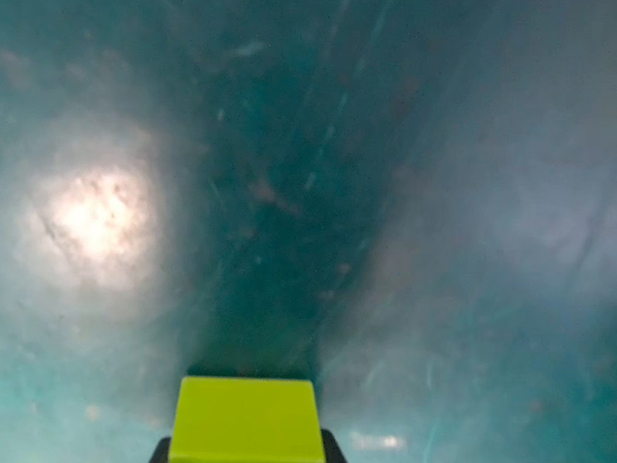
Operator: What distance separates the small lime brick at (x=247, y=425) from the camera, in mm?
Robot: 79
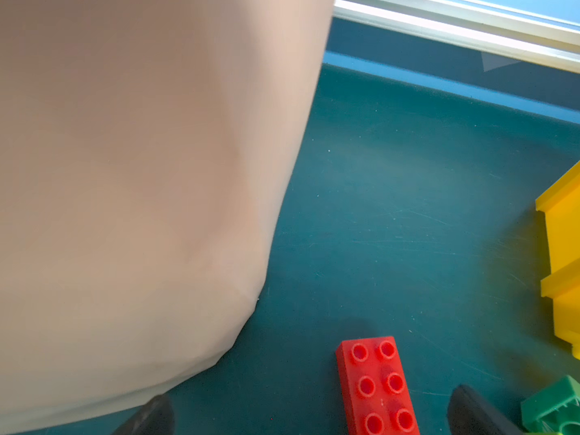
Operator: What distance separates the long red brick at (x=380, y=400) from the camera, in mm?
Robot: 131
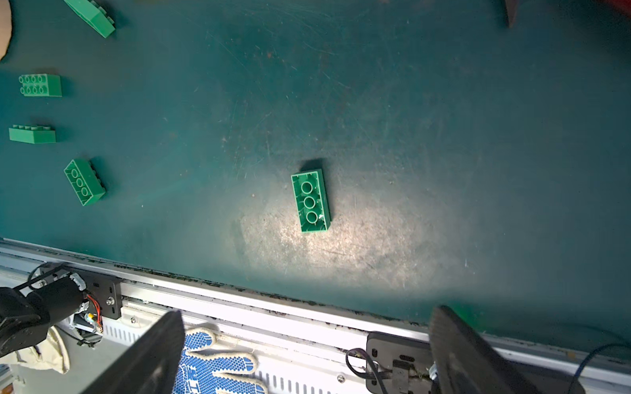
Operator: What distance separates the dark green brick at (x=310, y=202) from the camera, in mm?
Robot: 304
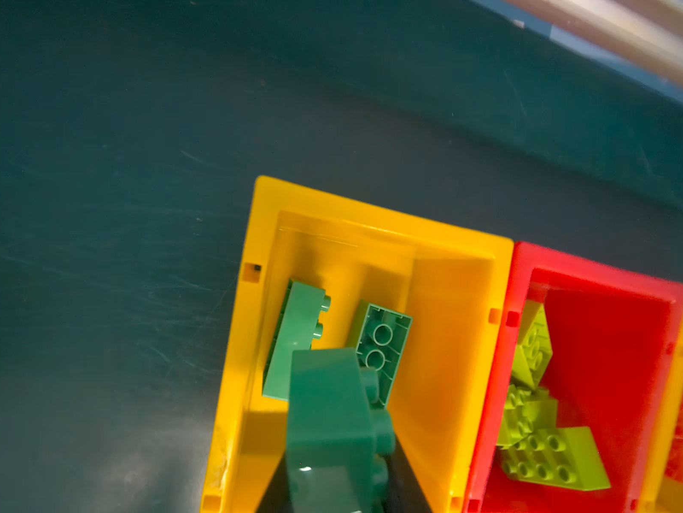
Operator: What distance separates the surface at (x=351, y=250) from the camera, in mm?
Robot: 197
